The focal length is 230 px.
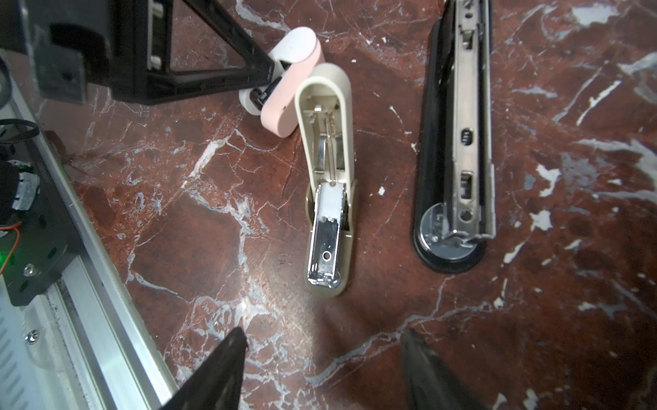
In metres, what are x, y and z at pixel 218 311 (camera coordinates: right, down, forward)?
(-0.069, 0.067, 0.157)

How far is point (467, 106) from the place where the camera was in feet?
0.374

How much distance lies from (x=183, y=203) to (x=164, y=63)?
98 mm

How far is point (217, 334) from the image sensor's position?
153 mm

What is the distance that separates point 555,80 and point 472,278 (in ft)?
0.394

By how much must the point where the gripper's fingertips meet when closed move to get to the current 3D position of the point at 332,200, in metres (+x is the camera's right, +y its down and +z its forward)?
(0.008, -0.054, 0.035)

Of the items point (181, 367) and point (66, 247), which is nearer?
point (181, 367)

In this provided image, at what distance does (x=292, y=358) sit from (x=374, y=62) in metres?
0.195

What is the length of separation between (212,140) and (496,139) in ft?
0.662

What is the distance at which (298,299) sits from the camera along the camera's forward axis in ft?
0.475

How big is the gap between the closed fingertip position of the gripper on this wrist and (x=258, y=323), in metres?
0.069

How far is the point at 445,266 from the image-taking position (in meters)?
0.122

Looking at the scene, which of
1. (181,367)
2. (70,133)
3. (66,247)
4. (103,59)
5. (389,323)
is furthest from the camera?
(70,133)

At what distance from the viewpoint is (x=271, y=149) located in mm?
175

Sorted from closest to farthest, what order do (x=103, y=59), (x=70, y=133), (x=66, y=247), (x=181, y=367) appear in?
(x=103, y=59) → (x=181, y=367) → (x=66, y=247) → (x=70, y=133)

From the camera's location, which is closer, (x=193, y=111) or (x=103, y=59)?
(x=103, y=59)

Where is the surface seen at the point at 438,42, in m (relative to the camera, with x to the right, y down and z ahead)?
(0.077, -0.101, 0.151)

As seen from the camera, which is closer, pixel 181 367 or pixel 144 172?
pixel 181 367

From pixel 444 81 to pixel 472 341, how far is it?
13.7cm

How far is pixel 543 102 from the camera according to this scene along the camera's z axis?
135 millimetres

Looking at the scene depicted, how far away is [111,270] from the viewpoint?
18.9cm

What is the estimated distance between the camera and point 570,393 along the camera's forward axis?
4.12 inches

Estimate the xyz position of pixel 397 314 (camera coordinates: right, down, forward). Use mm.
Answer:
(43, 57, 129)

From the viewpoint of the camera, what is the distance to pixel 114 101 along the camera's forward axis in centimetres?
23.7

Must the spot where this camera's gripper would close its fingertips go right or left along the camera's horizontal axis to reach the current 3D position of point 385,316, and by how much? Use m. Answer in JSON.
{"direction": "right", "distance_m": 0.038}

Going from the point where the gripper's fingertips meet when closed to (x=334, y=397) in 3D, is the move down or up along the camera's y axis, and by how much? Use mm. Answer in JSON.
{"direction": "down", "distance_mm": 48}

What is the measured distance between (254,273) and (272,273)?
0.53 inches
